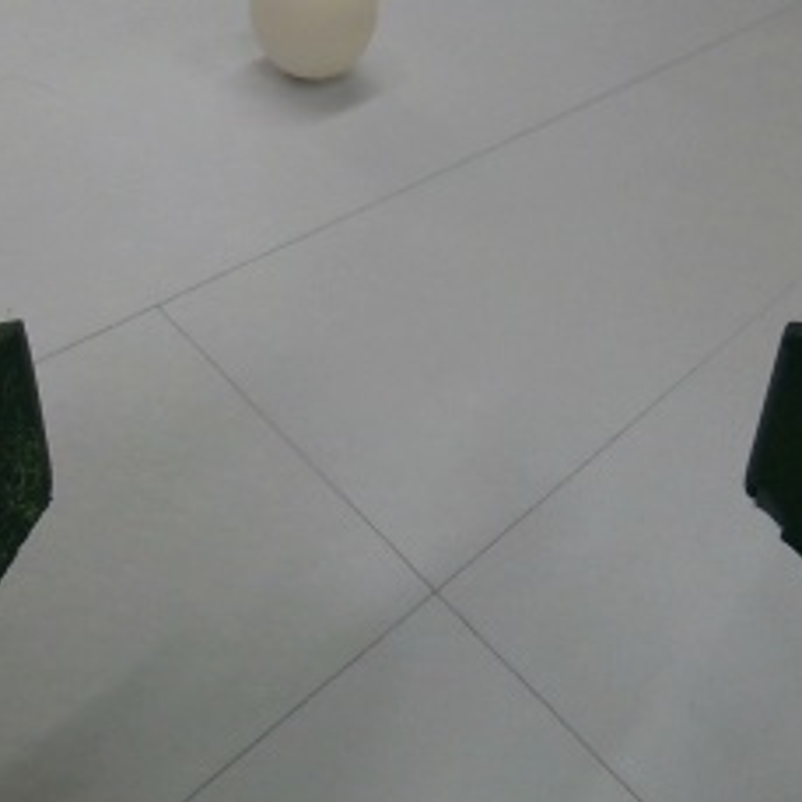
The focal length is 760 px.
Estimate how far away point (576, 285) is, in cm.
19.5
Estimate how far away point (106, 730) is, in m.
0.116
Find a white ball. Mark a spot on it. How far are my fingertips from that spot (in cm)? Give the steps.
Where the fingertips would meet: pixel (383, 387), depth ≈ 10.8 cm
White ball: pixel (302, 50), depth ≈ 22.8 cm
Ahead = object depth − fingertip depth = 22.8 − 10.8 = 12.0 cm
Right of the fingertips ≈ -1.9 cm
Down from the fingertips ≈ -10.7 cm
Straight-line distance = √(ahead² + right² + down²) = √(12.0² + (-1.9)² + (-10.7)²) = 16.2 cm
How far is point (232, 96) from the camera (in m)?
0.235
